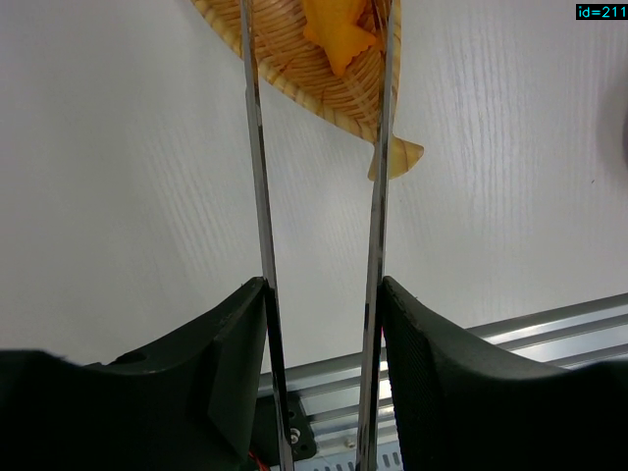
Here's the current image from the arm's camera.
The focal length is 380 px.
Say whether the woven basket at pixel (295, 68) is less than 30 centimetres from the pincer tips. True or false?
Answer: true
